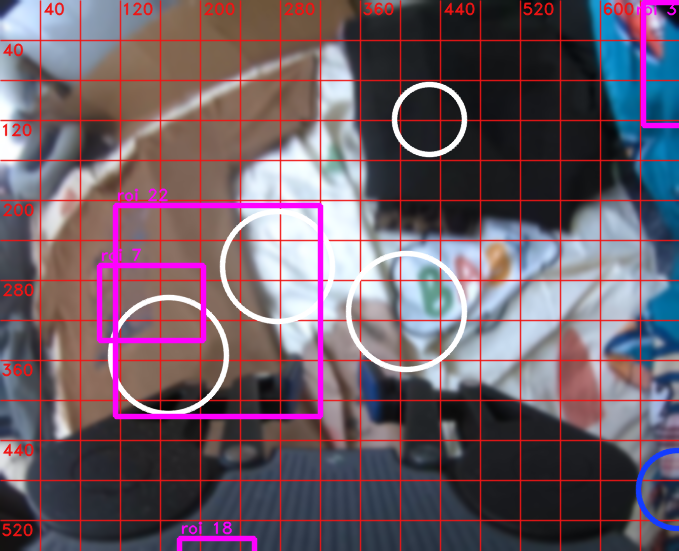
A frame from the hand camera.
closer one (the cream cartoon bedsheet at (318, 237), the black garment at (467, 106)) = black garment
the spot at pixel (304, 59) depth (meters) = 0.41
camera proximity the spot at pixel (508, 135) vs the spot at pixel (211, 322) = spot at pixel (508, 135)
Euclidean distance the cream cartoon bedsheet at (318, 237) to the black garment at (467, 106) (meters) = 0.20
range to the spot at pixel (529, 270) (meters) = 0.26
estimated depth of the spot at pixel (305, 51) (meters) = 0.45
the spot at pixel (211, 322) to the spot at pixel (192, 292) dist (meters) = 0.05
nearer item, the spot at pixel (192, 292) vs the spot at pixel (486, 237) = spot at pixel (486, 237)
